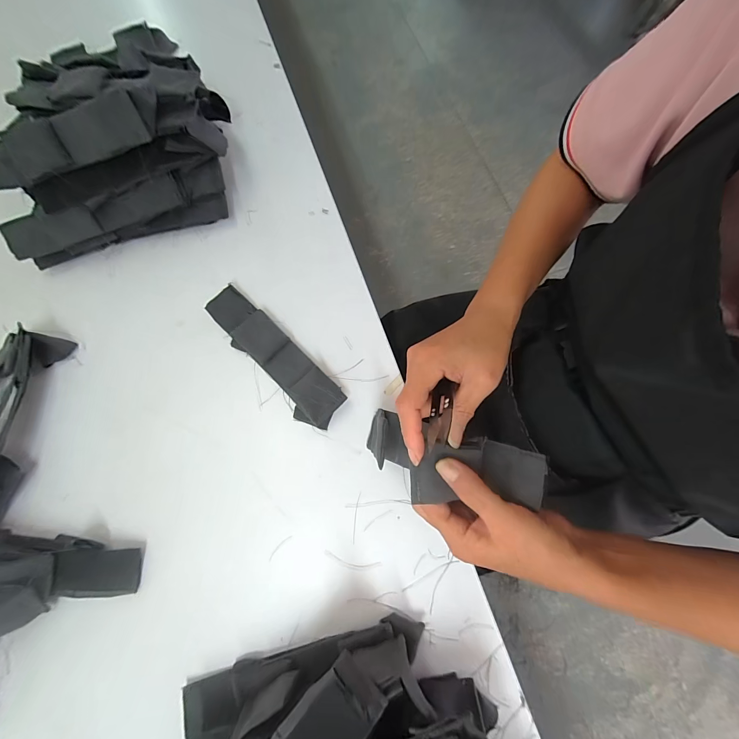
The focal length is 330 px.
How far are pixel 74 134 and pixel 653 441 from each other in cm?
59.0

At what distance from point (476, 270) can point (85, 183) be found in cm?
117.3

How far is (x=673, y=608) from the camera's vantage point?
20.6cm

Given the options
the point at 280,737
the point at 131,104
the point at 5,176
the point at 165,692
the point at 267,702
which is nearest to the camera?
the point at 280,737

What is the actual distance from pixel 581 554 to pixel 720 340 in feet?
0.491

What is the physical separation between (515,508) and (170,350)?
1.309 ft

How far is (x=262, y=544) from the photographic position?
33.8cm

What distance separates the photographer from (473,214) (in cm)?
132.1

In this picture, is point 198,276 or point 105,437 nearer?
point 105,437

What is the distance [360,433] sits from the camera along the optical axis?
36.4cm

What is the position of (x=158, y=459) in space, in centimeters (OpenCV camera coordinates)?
(-23.3, 9.9, 36.3)

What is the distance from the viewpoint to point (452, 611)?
1.071ft

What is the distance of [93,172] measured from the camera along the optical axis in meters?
0.366

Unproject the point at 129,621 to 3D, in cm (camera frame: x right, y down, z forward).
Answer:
(-23.2, 24.4, 31.7)

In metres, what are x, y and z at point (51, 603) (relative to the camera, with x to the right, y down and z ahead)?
(-0.308, 0.226, 0.318)

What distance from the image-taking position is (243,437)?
1.205 ft

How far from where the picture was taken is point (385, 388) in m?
0.378

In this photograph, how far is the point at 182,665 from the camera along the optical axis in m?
0.310

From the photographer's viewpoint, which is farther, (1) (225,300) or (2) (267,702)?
(1) (225,300)

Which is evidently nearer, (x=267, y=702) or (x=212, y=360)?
(x=267, y=702)

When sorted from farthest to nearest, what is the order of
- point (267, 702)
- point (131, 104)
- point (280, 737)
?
1. point (131, 104)
2. point (267, 702)
3. point (280, 737)

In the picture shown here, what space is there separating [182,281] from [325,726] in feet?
1.483

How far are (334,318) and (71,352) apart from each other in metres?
0.315
